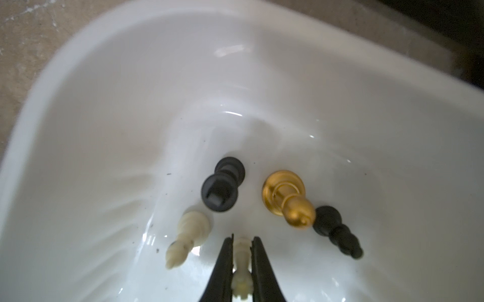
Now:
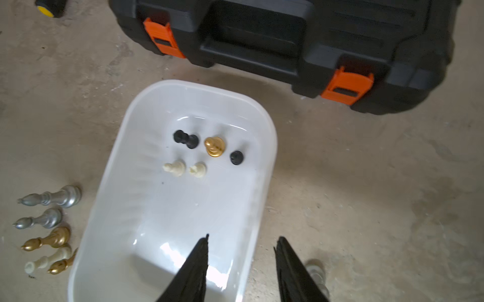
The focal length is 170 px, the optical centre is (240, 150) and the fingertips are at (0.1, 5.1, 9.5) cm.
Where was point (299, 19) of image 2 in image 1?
out of view
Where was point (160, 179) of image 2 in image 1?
[151, 243]
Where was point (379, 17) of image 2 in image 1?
out of view
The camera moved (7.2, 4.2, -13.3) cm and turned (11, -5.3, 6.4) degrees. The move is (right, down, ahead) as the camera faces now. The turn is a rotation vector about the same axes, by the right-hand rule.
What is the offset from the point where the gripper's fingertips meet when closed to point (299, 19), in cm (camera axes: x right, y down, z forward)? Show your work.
Same point in image 1: out of view, so can't triangulate
Depth by eye ≈ 17.4 cm
Right of the camera ≈ 6.0 cm
Down from the camera ≈ -12.6 cm
From the fingertips = (right, down, depth) − fingertips = (6.0, -12.6, 17.4) − (0.1, 5.1, 9.5) = (5.9, -17.7, 7.9) cm
Would the fingertips close on that exact spot? no
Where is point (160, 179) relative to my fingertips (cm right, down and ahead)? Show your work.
Same point in image 1: (151, 243)
Lens distortion: small
With the camera's turn undone = (151, 243) rotated by (-11, 5.3, -6.4) degrees = (173, 295)
Shift in y = 295 − 179 = 116 px
Pixels from centre = 295 − 150 = 145 px
Depth = (focal length × move down − pixels from centre × move ahead) ÷ shift = (170 × 4.2 − 145 × (-13.3)) ÷ 116 = (714 − (-1928.5)) ÷ 116 = 2642.5 ÷ 116 = 22.8 cm
Right of the camera ≈ -10.8 cm
Down from the camera ≈ 3.6 cm
From the fingertips = (right, down, depth) − fingertips = (-10.8, 3.6, 22.8) − (0.1, 5.1, 9.5) = (-10.9, -1.5, 13.3) cm
Would the fingertips close on that exact spot? no
